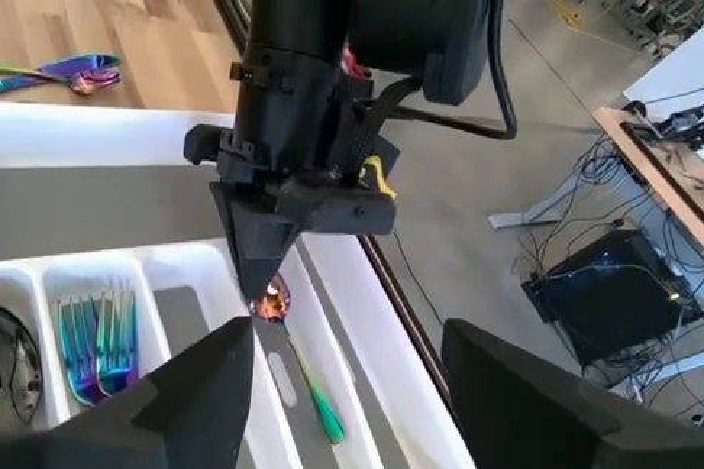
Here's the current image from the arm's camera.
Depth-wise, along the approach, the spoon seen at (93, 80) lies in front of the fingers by thirty-six centimetres.
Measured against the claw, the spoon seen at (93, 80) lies left.
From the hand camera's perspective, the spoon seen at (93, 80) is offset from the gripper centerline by six centimetres up.
